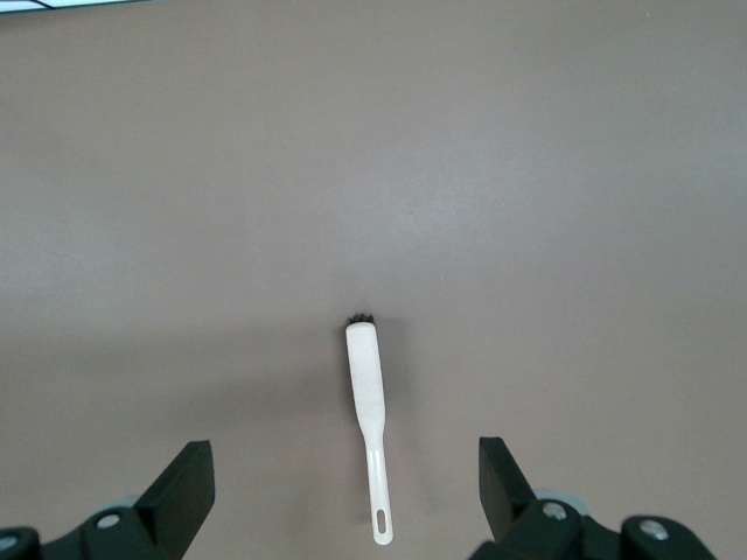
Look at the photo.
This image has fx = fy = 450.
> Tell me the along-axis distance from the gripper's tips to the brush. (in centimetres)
40.9 centimetres.
